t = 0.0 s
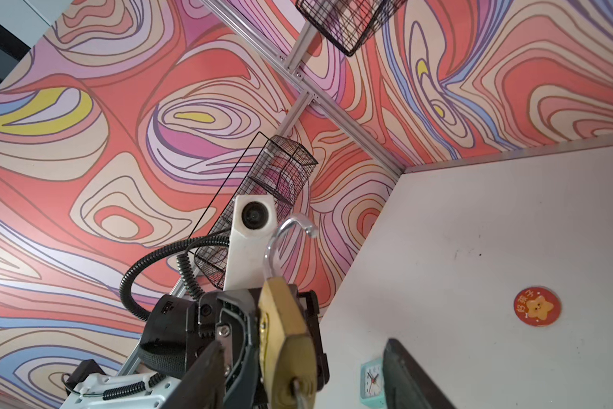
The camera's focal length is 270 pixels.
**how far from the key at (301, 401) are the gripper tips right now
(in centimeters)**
1.4

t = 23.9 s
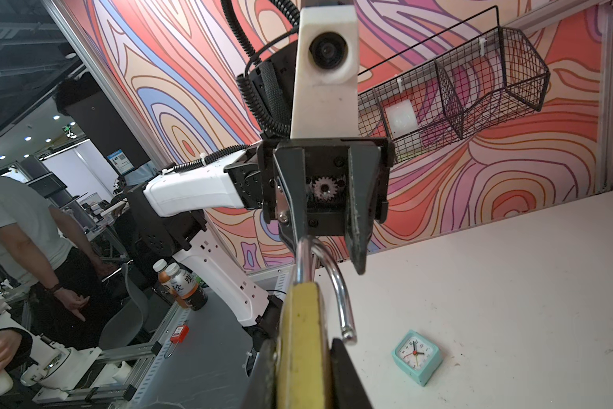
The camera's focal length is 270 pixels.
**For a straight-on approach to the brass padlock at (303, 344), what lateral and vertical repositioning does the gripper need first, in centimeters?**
right 0.2 / up 2.2

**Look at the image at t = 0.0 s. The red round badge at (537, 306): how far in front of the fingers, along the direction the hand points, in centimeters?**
18.8

